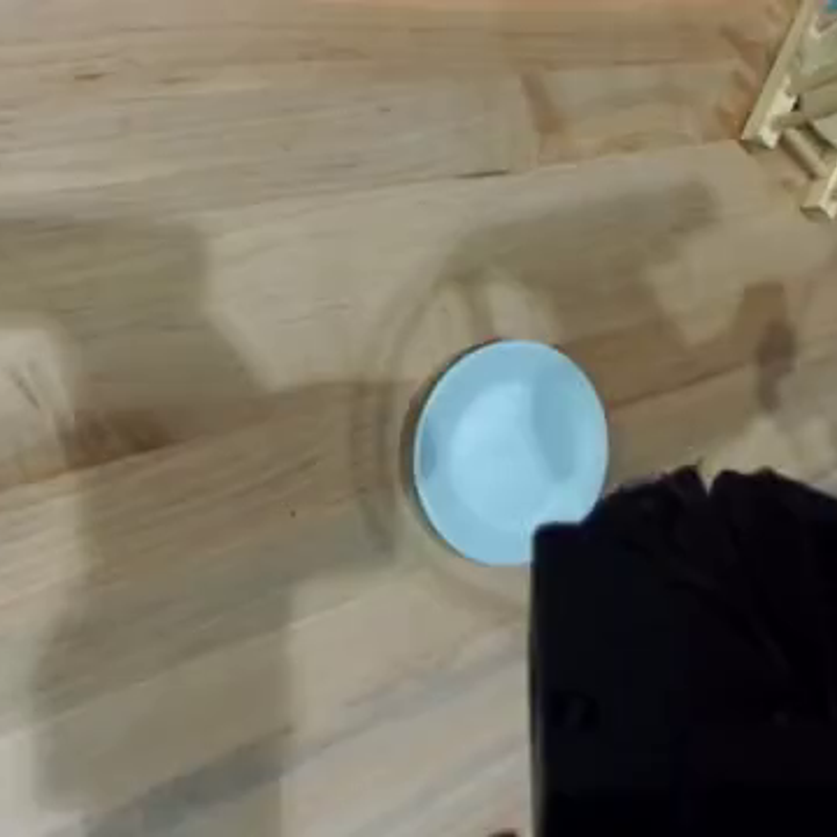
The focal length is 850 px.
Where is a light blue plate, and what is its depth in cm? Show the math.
Location: (512, 428)
Edge pixels: (511, 342), (511, 563)
Size in the image = 563 - 342 = 221 px
Actual size ≈ 11.3 cm
Distance = focal length · actual size / size in the image = 850 · 11.3 / 221 = 43.5 cm
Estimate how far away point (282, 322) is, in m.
0.371
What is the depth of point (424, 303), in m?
0.406
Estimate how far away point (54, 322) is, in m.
0.325
